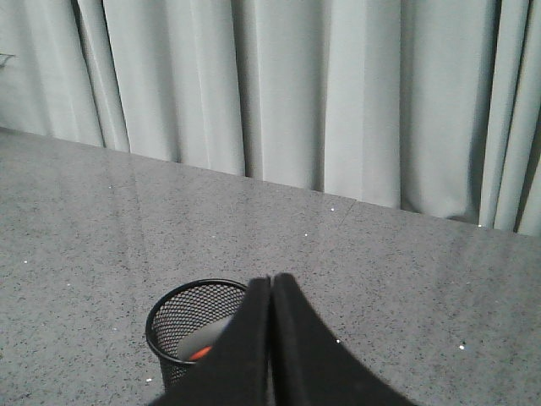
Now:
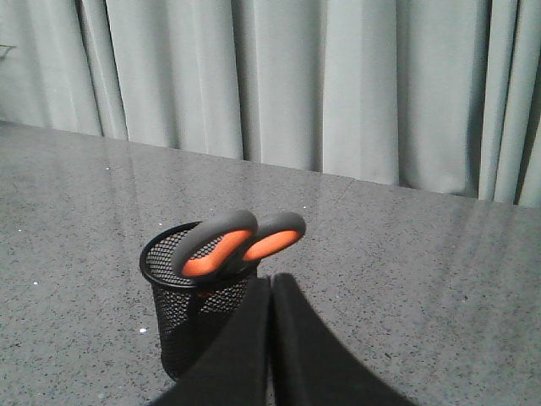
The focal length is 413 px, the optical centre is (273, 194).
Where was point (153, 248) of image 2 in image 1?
[158, 311]
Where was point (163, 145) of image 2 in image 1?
[165, 158]
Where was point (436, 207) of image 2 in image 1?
[437, 235]
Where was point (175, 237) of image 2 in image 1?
[179, 296]
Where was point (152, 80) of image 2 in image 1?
[154, 95]
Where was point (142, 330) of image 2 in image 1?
[148, 380]
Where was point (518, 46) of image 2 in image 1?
[523, 78]
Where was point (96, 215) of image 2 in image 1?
[100, 243]
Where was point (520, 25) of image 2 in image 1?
[525, 57]
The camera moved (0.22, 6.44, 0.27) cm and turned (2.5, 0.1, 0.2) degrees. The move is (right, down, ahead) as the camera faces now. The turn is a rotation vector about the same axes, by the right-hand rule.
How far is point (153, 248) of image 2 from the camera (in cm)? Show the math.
In image 1: (158, 311)
Lens distortion: small
Corrected for the turn = (158, 311) rotated by (-2.5, -0.1, -0.2) degrees = (156, 331)
Disparity in y = 331 − 248 = 83 px
Pixels from centre = 331 − 194 = 137 px
Depth = (focal length × move down − pixels from centre × move ahead) / disparity = (413 × 6.44 − 137 × 0.27) / 83 = (2659.72 − 36.99) / 83 = 2622.73 / 83 = 31.6 cm
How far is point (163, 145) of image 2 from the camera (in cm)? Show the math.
In image 1: (165, 158)
Lens distortion: small
Corrected for the turn = (165, 158) rotated by (-2.5, -0.1, -0.2) degrees = (164, 176)
Disparity in y = 176 − 145 = 31 px
Pixels from centre = 176 − 194 = -18 px
Depth = (focal length × move down − pixels from centre × move ahead) / disparity = (413 × 6.44 − (-18) × 0.27) / 31 = (2659.72 − (-4.86)) / 31 = 2664.58 / 31 = 86.0 cm
